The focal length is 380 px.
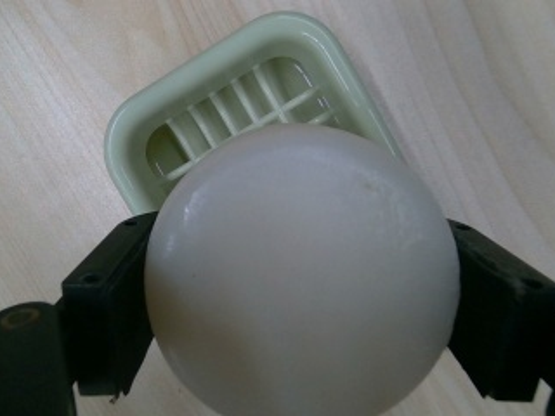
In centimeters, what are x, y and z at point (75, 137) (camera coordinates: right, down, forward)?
(-8.3, -2.9, 14.8)

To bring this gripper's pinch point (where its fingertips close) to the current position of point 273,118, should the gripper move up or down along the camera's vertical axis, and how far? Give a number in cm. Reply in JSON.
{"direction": "up", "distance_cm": 3.7}

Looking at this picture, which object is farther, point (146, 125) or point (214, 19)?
point (214, 19)

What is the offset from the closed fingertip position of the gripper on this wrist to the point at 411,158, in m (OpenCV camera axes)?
(0.052, -0.026, 0.042)

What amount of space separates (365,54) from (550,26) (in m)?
0.070

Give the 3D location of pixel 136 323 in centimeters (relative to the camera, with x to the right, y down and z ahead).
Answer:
(-2.9, 2.4, 7.5)

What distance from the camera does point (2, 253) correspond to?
153mm

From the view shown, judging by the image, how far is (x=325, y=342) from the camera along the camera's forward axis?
0.072 m

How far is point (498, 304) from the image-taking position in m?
0.071

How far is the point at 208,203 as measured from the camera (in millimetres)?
69

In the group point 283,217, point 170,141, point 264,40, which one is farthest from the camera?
point 170,141

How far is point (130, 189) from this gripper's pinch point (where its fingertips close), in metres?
0.051

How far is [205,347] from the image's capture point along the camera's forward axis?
0.073 m

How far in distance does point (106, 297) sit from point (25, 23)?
13.7 centimetres

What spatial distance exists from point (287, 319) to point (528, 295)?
0.042 m

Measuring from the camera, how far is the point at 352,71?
0.387 feet

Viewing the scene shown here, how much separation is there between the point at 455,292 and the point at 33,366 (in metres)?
0.075

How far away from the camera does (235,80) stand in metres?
0.127

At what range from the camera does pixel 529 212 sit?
0.160 meters

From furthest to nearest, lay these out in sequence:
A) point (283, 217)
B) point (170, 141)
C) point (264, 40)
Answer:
point (170, 141) → point (264, 40) → point (283, 217)

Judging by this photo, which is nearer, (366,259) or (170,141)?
(366,259)

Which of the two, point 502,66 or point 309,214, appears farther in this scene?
point 502,66

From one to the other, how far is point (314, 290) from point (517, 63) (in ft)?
0.449

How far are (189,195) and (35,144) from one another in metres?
0.117

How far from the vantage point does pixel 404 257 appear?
72 millimetres

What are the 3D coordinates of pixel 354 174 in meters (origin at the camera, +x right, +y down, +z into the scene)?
(0.014, -0.006, 0.069)

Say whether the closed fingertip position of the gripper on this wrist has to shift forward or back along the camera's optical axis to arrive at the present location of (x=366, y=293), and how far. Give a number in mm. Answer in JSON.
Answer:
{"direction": "back", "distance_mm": 41}
